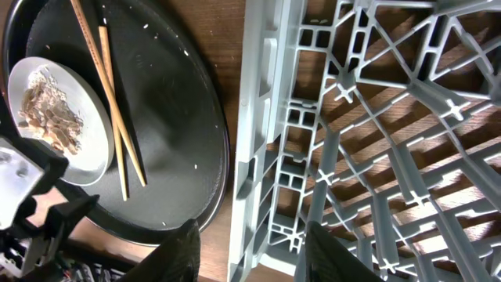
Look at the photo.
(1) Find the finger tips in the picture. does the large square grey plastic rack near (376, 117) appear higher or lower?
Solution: higher
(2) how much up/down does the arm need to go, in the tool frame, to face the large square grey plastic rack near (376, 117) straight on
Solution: up 4 mm
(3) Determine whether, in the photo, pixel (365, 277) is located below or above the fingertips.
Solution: below
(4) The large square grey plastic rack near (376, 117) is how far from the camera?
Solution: roughly 202 mm
